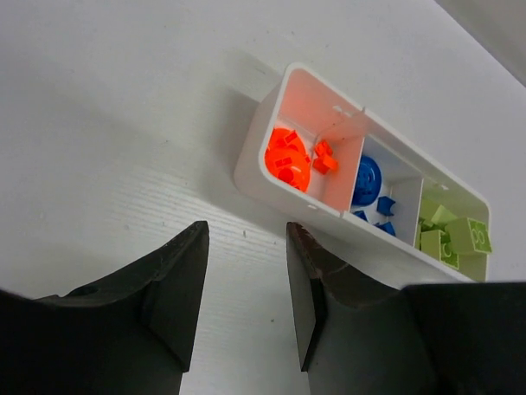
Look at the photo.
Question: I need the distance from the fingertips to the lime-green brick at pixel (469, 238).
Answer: Approximately 0.255 m.

